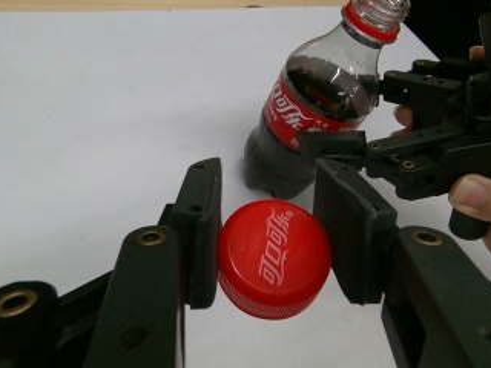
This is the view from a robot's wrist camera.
Query: Applying a synthetic depth-of-field filter focused right near the lens, which would lose more detail, the small cola bottle @ [312, 115] or the red screw cap @ [273, 259]?
Result: the small cola bottle
Query: Using a heat-style depth colormap where near is light and far is dark, would the red screw cap @ [273, 259] or the small cola bottle @ [312, 115] be the lighter patch? Answer the small cola bottle @ [312, 115] or the red screw cap @ [273, 259].
Result: the red screw cap
